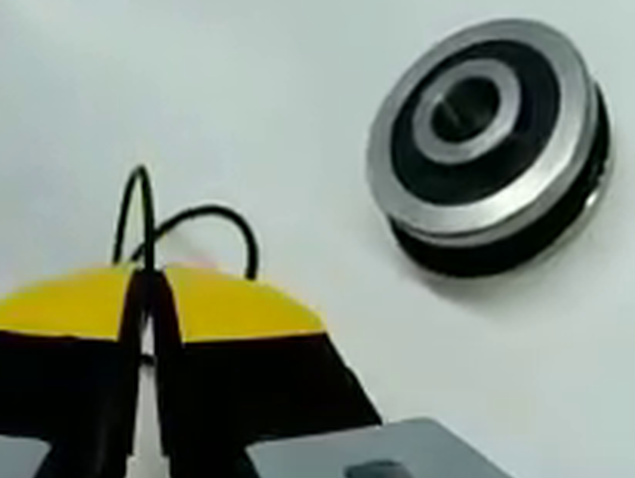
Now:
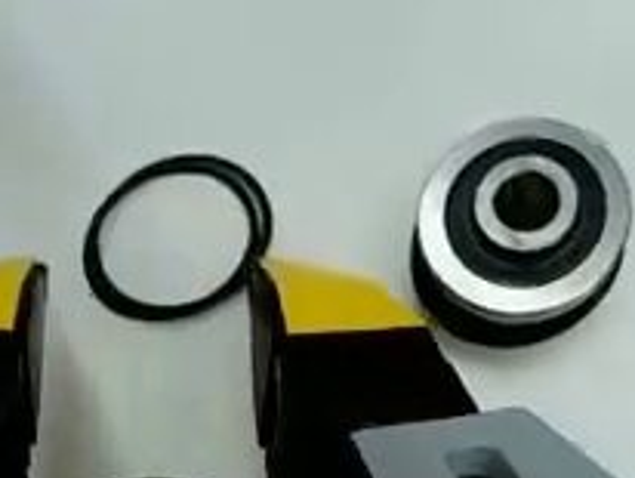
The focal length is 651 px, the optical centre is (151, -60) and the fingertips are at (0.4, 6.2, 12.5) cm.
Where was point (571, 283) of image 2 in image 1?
[537, 174]
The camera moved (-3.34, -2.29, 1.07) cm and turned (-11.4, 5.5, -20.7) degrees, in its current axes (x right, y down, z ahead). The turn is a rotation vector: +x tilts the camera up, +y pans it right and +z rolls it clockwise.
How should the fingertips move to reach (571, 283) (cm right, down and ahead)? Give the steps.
In image 1: (537, 174)
Lens distortion: too large to triangulate
Depth ~ 8.1 cm
Right of the camera ~ 7.0 cm
Down from the camera ~ 5.7 cm
From the fingertips = (right, down, depth) - fingertips = (7.0, 5.7, 8.1) - (0.4, 6.2, 12.5) = (6.6, -0.5, -4.4) cm
Is that point where the fingertips would close? no
